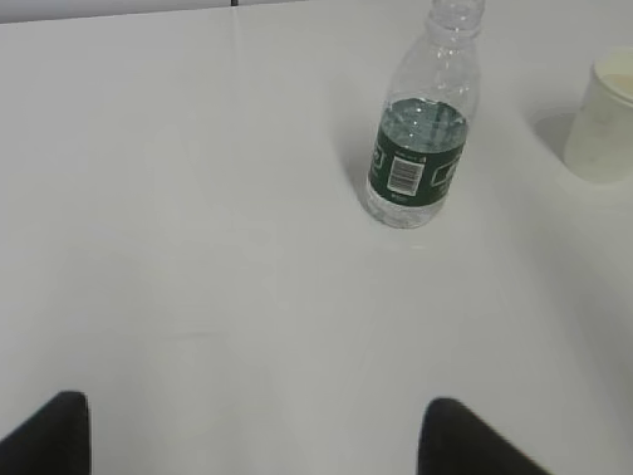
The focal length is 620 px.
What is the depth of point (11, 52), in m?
0.633
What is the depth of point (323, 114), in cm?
55.4
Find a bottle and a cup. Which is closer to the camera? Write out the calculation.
Bottle: pixel (421, 123), depth ≈ 39.3 cm
Cup: pixel (612, 112), depth ≈ 44.9 cm
Compare the depths: 39.3 < 44.9
Closer: bottle
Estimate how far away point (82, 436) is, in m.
0.113
